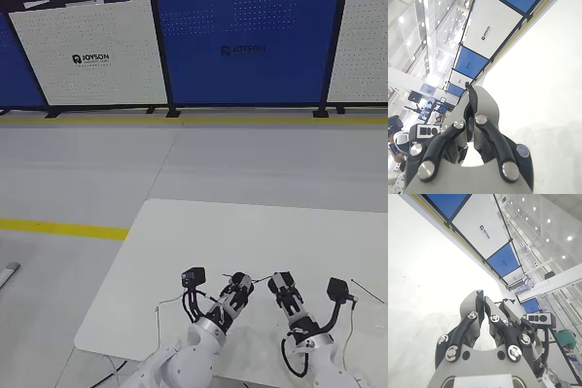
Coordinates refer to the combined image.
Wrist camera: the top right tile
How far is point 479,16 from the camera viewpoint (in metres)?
2.200

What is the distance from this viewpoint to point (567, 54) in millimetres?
222

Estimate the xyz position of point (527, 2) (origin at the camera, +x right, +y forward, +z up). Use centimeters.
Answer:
(70.3, 190.7, 159.6)

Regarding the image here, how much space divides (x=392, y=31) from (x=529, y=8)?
6.172 m

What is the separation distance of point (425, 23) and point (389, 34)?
241.1cm

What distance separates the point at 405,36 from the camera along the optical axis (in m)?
5.417

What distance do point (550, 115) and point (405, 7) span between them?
7159 millimetres

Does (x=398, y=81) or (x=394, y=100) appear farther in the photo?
(x=394, y=100)

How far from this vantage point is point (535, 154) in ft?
0.638

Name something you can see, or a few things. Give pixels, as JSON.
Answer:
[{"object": "tie", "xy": [467, 85]}]

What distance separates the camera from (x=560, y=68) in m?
0.223

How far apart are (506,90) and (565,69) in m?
0.181

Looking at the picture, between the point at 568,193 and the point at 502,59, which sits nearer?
the point at 568,193

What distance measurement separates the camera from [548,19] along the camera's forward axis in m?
0.322

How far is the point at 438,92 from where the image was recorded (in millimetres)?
5608

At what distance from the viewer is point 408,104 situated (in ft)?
20.184

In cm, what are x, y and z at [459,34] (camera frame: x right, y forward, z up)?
(-170.3, 711.9, 420.4)

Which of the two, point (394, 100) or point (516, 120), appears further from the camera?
point (394, 100)
